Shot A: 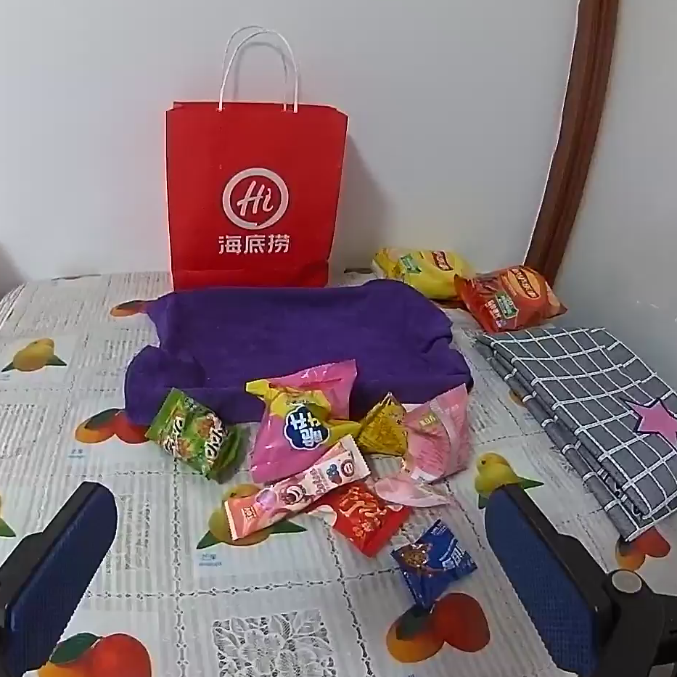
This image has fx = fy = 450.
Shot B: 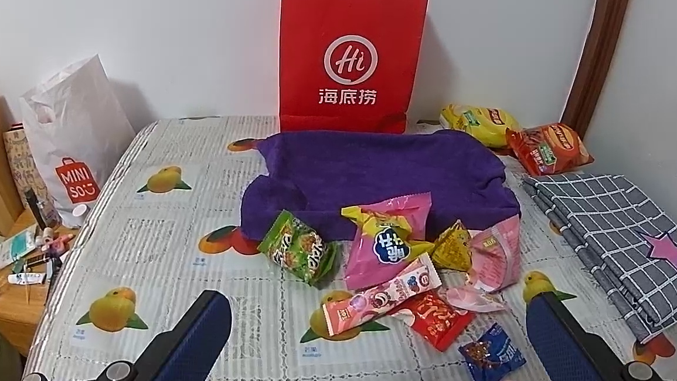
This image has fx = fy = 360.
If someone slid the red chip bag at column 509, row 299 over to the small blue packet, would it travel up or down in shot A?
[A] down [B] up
[A]
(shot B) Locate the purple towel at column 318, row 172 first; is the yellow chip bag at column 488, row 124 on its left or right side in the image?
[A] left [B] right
[B]
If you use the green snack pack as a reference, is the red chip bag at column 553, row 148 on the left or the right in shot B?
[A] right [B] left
[A]
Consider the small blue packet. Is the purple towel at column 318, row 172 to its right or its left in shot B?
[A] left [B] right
[A]
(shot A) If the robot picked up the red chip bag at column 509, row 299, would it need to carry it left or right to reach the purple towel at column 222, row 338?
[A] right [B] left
[B]
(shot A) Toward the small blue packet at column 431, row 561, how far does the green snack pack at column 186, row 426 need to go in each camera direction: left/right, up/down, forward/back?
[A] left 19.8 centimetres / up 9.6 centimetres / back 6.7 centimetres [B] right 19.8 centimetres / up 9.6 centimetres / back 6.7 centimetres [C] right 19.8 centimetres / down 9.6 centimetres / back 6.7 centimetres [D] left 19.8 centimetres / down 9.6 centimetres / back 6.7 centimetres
[C]
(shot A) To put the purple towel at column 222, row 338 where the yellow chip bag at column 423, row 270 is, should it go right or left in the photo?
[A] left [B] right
[B]
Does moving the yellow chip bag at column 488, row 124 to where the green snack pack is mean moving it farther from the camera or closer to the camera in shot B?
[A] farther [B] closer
[B]
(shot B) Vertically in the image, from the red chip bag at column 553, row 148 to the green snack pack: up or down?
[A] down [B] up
[A]
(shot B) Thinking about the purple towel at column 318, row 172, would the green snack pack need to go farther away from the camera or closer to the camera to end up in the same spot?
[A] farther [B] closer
[A]
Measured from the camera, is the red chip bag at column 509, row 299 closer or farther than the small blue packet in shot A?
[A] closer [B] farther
[B]
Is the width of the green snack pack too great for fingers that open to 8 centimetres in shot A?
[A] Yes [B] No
[B]
